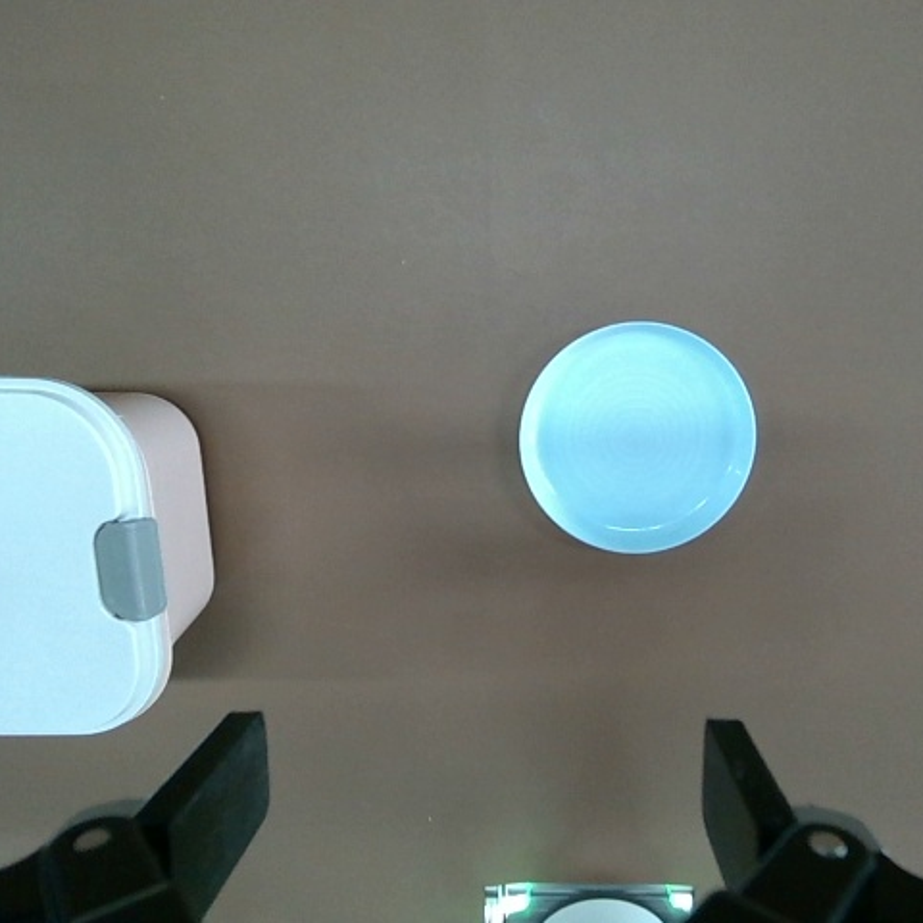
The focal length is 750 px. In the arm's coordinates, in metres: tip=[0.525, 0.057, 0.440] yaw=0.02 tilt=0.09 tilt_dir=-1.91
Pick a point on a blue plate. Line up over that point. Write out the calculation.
Blue plate: pixel (637, 424)
Going straight down, the gripper lands at: (538, 431)
Gap right in the image ≈ 0.078 m
Gap up in the image ≈ 0.004 m
Image right, in the arm's axes = (cos(yaw), sin(yaw)) = (cos(0.02), sin(0.02)) = (1.000, 0.020)
Image up, in the arm's axes = (-sin(yaw), cos(yaw)) = (-0.020, 1.000)
Move = gap right * image right + gap up * image up = 0.078 * (1.000, 0.020) + 0.004 * (-0.020, 1.000) = (0.078, 0.006) m
Target = tip + move = (0.525, 0.057) + (0.078, 0.006) = (0.603, 0.063) m
Distance to move = sqrt(0.078^2 + 0.006^2) = 0.078 m
Lined up already (within 0.02 m)? 0.078 >= 0.02, so no
